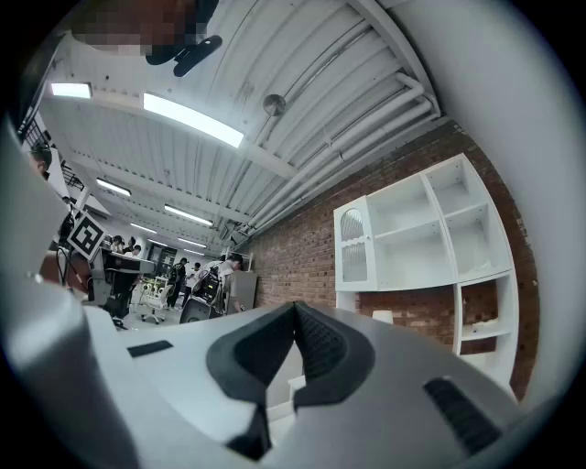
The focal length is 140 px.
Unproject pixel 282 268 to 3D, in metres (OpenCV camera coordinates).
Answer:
(-0.200, 0.545, 2.139)

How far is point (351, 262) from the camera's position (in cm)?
88.1

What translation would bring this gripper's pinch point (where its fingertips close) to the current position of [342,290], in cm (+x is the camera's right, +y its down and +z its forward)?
(32.4, 32.3, 75.0)

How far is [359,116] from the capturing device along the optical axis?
3.811ft

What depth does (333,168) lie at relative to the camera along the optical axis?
1444mm

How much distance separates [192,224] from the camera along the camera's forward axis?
4.13 metres

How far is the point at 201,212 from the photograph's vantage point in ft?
11.01

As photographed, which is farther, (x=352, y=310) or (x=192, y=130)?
(x=192, y=130)

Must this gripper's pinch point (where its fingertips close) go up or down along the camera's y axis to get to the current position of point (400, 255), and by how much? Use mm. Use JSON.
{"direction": "down", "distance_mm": 94}

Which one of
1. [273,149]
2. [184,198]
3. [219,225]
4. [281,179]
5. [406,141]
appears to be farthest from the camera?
[219,225]

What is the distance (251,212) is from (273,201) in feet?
4.55

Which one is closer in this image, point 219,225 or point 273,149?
point 273,149

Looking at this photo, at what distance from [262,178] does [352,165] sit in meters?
1.47

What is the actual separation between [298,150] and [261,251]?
7.174ft

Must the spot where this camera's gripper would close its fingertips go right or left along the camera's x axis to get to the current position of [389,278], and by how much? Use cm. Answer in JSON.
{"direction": "right", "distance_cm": 66.9}

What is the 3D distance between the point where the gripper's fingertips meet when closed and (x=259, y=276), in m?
2.86

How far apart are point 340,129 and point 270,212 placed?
1.70 m

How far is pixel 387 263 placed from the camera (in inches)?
34.31

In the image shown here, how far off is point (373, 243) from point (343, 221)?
31.1 cm

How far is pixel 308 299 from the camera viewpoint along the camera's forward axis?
1.51 meters

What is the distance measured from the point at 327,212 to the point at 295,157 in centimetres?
92.7

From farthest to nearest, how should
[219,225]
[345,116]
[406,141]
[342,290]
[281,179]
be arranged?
[219,225]
[281,179]
[345,116]
[406,141]
[342,290]

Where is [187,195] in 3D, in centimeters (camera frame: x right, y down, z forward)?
(-249.5, -89.8, 266.9)

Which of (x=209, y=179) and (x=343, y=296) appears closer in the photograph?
(x=343, y=296)

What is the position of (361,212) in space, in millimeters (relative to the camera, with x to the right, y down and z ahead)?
(472, -159, 927)

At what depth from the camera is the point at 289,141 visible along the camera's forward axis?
160.1 cm

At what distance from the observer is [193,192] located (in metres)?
2.63
